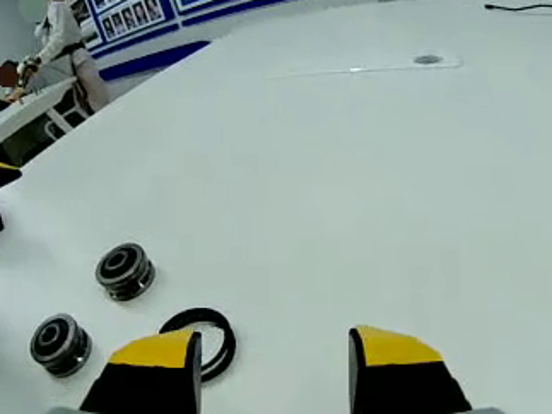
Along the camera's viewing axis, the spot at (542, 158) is 22 cm out.
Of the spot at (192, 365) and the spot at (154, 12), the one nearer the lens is the spot at (192, 365).
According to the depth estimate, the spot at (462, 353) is 14 cm from the camera.
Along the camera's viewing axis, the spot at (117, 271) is 23 cm out.
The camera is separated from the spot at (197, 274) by 24 cm.
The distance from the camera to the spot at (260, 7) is 223 cm.
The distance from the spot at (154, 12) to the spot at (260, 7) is 103 cm.
